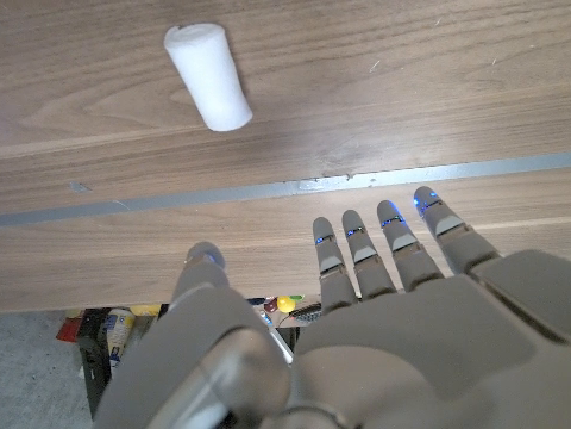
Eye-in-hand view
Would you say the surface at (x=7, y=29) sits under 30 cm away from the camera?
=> yes
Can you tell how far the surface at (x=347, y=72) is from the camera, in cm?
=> The surface at (x=347, y=72) sits about 18.6 cm away.
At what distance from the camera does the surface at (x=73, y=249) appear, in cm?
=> 38.1 cm, roughly.
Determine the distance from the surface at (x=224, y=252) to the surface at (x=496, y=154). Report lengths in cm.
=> approx 32.8 cm
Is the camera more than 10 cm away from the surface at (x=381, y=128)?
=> yes
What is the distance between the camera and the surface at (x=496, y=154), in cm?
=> The camera is 22.6 cm from the surface at (x=496, y=154).
